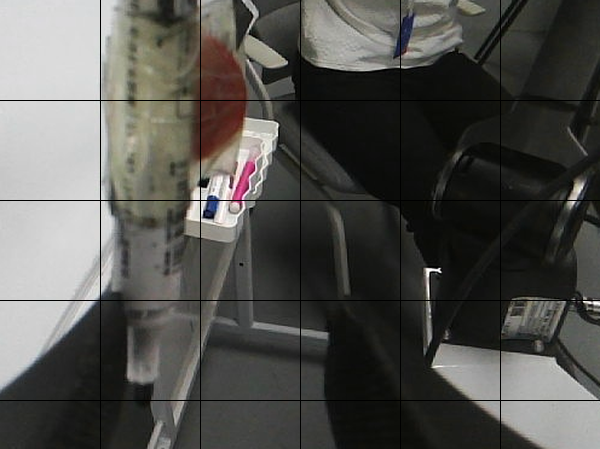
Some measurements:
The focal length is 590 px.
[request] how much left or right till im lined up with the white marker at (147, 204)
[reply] 1.6 centimetres left
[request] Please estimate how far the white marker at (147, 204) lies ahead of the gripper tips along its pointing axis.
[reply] 0.8 centimetres
